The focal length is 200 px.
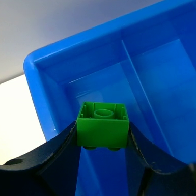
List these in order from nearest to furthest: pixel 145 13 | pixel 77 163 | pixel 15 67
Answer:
pixel 77 163 < pixel 145 13 < pixel 15 67

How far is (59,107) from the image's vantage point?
0.20m

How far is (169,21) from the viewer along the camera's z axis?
7.31 inches

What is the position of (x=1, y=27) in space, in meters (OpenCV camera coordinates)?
(-0.085, -0.062, 0.182)

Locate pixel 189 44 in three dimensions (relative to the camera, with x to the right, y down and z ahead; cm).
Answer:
(10.8, -6.3, 22.8)

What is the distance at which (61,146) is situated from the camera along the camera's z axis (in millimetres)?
95

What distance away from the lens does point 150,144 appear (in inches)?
3.78

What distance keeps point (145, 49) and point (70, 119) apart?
0.12m

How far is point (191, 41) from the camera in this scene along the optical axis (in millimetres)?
222

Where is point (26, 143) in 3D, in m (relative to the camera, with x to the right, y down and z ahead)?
(-0.087, 0.055, 0.247)

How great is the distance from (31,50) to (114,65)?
3.85 inches

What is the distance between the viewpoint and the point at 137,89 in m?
0.21

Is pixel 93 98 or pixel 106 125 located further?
pixel 93 98

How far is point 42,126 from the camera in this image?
6.43 inches

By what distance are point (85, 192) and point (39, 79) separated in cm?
10.0

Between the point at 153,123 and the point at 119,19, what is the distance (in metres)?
0.10

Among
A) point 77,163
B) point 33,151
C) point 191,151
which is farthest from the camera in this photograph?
point 191,151

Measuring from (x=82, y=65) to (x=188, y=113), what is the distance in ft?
0.45

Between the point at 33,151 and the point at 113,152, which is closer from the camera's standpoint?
the point at 33,151

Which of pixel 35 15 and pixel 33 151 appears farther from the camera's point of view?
pixel 35 15

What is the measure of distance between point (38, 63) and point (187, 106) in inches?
6.79

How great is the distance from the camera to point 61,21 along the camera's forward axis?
0.666ft

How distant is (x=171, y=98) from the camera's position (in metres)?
0.23
